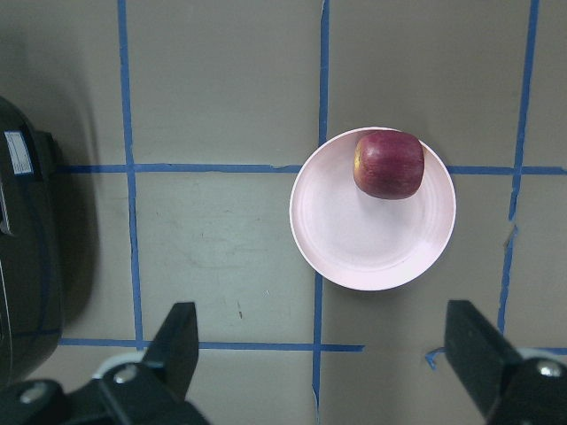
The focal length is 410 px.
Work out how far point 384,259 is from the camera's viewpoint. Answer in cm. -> 52.6 cm
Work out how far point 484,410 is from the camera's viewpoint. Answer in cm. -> 10.9 cm
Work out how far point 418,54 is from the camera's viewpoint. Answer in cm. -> 49.0 cm
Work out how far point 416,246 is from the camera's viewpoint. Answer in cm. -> 52.0 cm
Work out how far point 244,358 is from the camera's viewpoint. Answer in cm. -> 56.1 cm
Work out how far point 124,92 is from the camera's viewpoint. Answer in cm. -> 50.5 cm
